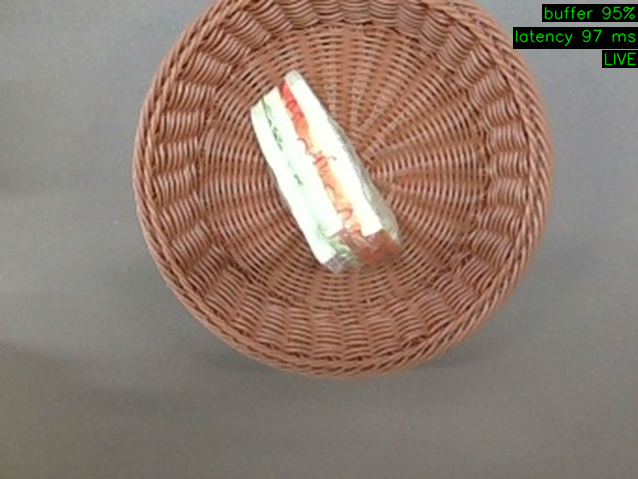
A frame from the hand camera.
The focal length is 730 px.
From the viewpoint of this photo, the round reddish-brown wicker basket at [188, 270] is 539 mm away.
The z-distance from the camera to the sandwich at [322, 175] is 468 mm.
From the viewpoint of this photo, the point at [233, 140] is 553 mm away.
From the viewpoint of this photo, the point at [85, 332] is 601 mm away.
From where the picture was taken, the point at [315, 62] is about 538 mm away.
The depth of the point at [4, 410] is 619 mm.
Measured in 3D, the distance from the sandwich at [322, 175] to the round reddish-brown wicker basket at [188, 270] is 138 mm.
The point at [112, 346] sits 603 mm from the camera.
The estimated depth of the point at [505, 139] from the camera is 524 mm.
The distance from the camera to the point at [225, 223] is 565 mm.
